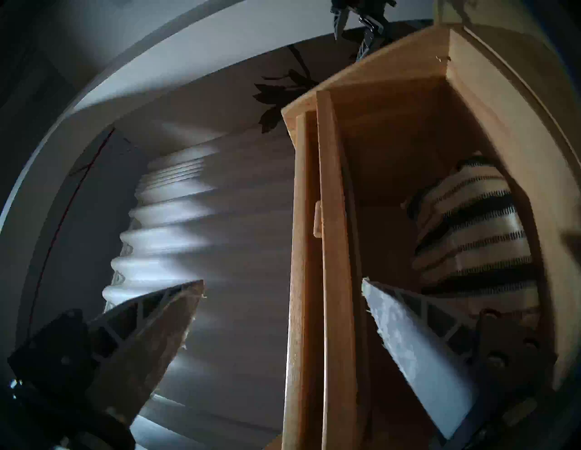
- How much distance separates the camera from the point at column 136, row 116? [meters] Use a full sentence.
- The camera is separated from the point at column 136, row 116 by 1.713 m.
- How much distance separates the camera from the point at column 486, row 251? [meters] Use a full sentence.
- The camera is separated from the point at column 486, row 251 by 0.146 m.
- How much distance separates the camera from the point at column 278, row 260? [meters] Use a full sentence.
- The camera is separated from the point at column 278, row 260 by 1.134 m.
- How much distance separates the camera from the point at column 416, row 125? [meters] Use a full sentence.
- The camera is separated from the point at column 416, row 125 by 0.307 m.
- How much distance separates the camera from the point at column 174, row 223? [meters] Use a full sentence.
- The camera is separated from the point at column 174, row 223 by 1.517 m.
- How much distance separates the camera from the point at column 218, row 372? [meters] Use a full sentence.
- The camera is separated from the point at column 218, row 372 by 0.969 m.
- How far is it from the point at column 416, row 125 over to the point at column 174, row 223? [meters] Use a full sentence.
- The real-world distance between the point at column 416, row 125 and the point at column 174, row 223 is approximately 1.568 m.
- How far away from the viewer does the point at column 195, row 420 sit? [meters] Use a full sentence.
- The range from the camera to the point at column 195, row 420 is 0.852 m.
